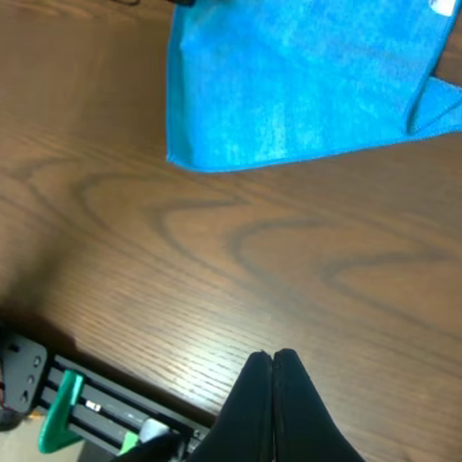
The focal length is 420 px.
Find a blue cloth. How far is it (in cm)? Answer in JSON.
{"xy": [303, 84], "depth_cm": 41.8}
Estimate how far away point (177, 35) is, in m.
0.473
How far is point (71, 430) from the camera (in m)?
0.411
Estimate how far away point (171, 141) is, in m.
0.441
